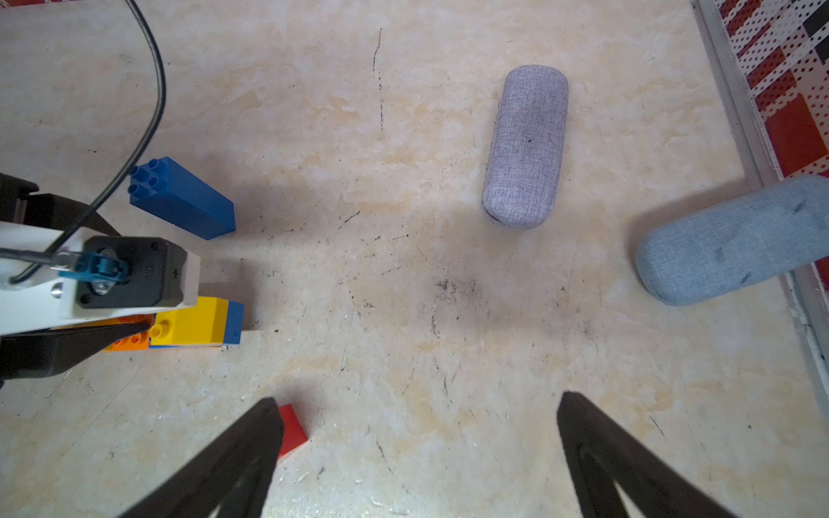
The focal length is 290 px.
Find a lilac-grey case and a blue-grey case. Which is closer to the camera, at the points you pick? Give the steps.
Lilac-grey case: at (524, 145), depth ≈ 25.7 cm
Blue-grey case: at (726, 243), depth ≈ 22.2 cm
Compare the depths: 22.2 < 25.7
Answer: blue-grey case
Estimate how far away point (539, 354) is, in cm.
24.1
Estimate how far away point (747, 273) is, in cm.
22.0
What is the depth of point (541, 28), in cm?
35.1
